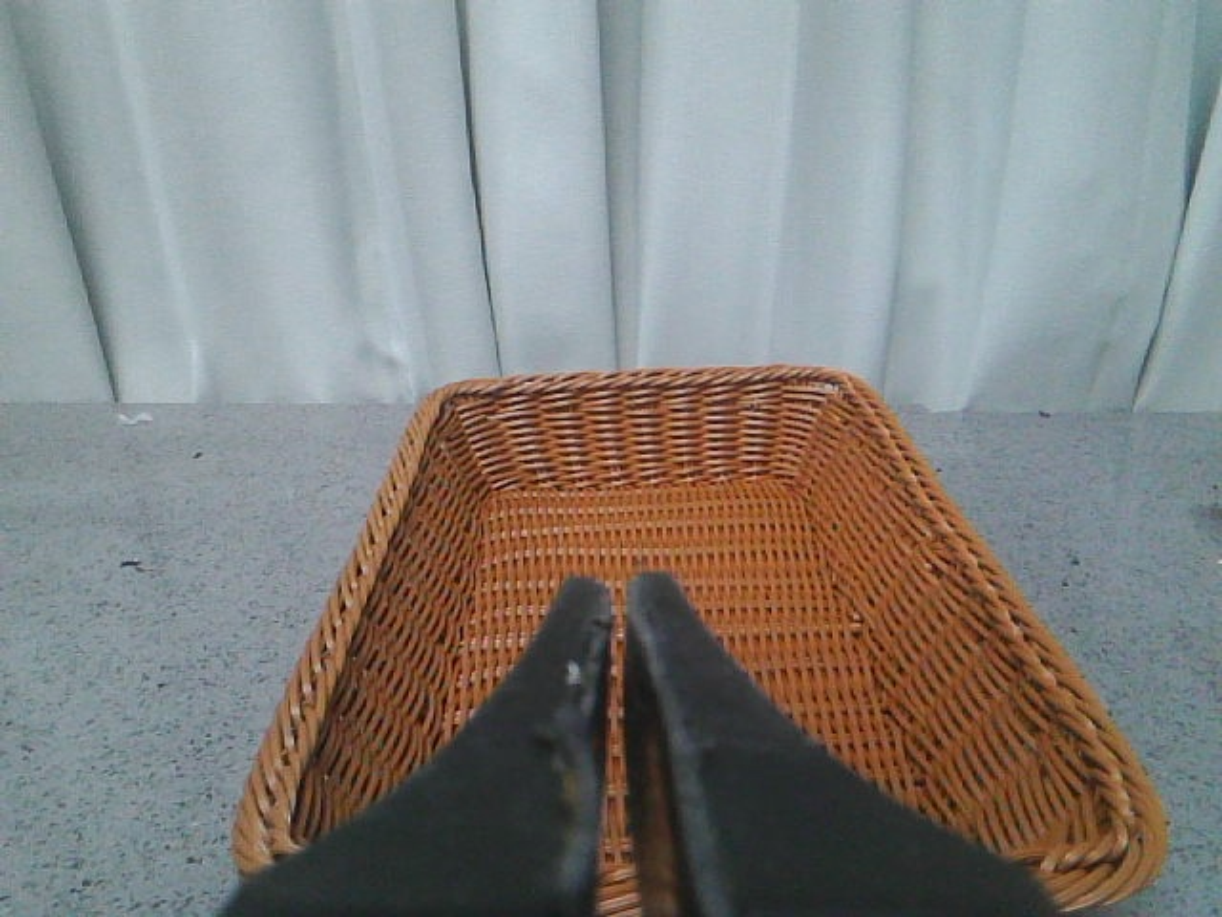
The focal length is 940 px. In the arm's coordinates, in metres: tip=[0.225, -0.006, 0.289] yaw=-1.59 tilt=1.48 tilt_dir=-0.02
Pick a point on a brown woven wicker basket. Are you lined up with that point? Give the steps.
Brown woven wicker basket: pixel (957, 631)
Going straight down, the gripper lands: below the image
Error right in the image: about 0.130 m
Error up in the image: about 0.182 m
Image right, in the arm's axes = (cos(yaw), sin(yaw)) = (cos(-1.59), sin(-1.59)) = (-0.019, -1.000)
Image up, in the arm's axes = (-sin(yaw), cos(yaw)) = (1.000, -0.019)
Move = error right * image right + error up * image up = 0.130 * (-0.019, -1.000) + 0.182 * (1.000, -0.019) = (0.180, -0.133) m
Target = tip + move = (0.225, -0.006) + (0.180, -0.133) = (0.405, -0.139) m
Distance to move = sqrt(0.180^2 + (-0.133)^2) = 0.224 m
Lined up (within 0.02 m)? 0.224 >= 0.02, so no
